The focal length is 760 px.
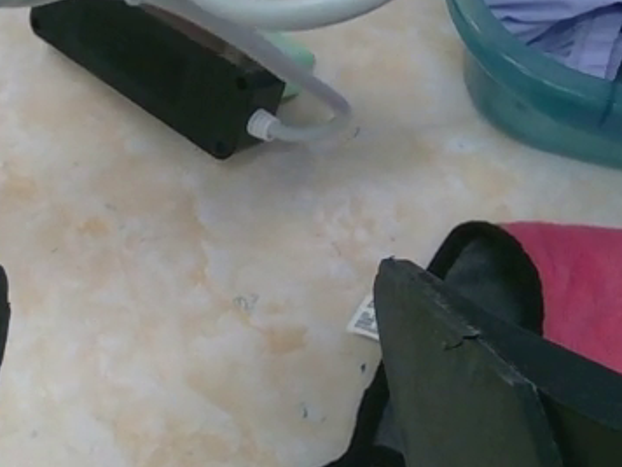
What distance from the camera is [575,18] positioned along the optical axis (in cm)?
41.9

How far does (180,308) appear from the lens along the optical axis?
36.1 cm

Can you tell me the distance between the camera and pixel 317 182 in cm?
40.1

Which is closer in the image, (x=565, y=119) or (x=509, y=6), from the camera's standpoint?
(x=565, y=119)

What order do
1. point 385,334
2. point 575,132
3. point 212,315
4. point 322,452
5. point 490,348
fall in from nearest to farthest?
point 490,348 < point 385,334 < point 322,452 < point 212,315 < point 575,132

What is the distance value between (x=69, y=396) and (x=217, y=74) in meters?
0.164

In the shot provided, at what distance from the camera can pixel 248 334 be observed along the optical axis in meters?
0.359

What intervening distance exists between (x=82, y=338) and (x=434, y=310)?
26.6cm

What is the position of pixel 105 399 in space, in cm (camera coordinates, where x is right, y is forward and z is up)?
(-9.3, 33.7, -7.4)

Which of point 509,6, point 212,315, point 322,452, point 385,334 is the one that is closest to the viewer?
point 385,334

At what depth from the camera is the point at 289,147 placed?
410mm

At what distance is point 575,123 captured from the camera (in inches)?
13.62

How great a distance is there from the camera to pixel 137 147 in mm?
402

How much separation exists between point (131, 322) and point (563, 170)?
23.8cm

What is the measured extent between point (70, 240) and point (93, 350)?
6.0 centimetres

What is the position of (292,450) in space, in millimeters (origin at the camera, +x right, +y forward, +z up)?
(-9, 335, -93)

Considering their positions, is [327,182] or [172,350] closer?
[172,350]

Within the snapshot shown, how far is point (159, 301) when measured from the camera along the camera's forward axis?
362mm

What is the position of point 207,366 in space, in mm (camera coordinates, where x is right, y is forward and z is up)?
(-49, 349, -60)

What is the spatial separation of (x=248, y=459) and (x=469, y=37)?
0.213 meters

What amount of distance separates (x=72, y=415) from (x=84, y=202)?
4.35 inches

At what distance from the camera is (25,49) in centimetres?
42.9
